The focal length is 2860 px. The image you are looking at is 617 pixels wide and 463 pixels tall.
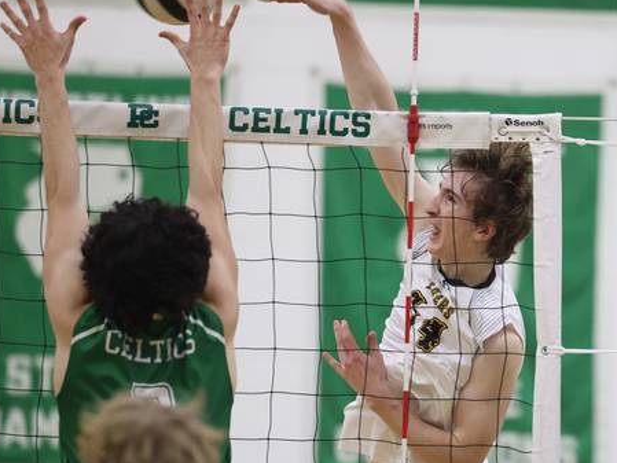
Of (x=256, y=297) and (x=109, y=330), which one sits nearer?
(x=109, y=330)

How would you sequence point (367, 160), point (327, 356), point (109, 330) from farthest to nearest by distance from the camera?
point (367, 160)
point (327, 356)
point (109, 330)

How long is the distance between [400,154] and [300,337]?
6.25 meters

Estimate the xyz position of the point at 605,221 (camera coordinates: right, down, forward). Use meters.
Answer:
(1.65, -0.05, 15.83)

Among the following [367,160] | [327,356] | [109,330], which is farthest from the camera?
[367,160]

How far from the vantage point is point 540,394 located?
847 centimetres

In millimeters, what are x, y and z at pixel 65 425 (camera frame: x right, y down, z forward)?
(-566, 451, 6663)

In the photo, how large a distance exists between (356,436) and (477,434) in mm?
739

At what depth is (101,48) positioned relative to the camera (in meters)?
16.1

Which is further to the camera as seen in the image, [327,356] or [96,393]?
[327,356]

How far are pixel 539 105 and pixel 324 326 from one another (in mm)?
1758

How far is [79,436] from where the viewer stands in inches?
256

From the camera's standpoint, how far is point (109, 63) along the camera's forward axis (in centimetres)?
1603

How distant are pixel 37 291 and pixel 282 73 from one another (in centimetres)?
183

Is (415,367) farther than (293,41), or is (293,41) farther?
(293,41)

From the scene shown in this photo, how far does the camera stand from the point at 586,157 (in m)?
15.7

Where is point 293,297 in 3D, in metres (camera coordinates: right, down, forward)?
(-0.08, 0.36, 15.68)

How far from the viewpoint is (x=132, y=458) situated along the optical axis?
499 centimetres

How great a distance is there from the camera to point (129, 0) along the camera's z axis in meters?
16.1

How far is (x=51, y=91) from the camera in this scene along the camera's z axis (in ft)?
24.5

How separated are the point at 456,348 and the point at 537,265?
65 cm

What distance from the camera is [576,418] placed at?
50.8ft

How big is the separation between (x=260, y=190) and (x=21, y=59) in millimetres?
1517
